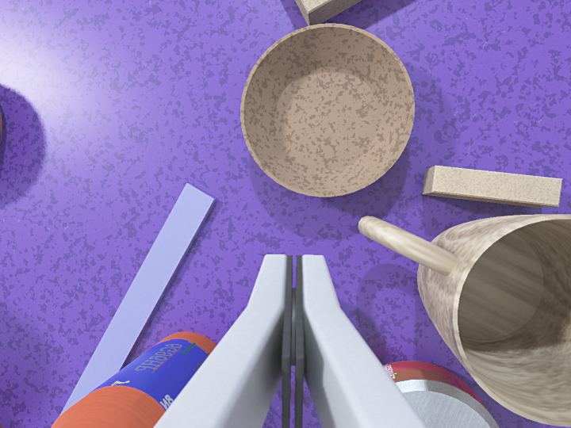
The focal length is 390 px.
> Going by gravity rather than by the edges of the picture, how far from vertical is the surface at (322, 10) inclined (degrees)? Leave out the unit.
1
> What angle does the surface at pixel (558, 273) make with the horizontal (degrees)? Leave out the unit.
85
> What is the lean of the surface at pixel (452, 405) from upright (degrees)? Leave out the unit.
90
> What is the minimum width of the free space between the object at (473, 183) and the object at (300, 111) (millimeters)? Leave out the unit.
19
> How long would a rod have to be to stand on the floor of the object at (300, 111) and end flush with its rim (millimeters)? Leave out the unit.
20
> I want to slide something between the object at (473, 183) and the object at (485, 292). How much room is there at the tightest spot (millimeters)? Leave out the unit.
10
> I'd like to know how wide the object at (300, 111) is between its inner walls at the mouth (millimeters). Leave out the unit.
93
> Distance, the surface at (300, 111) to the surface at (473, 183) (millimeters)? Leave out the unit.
106
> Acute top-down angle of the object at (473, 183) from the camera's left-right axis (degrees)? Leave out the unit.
7
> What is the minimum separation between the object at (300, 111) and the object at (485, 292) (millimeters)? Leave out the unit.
19
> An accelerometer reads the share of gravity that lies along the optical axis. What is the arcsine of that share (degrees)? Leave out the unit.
83
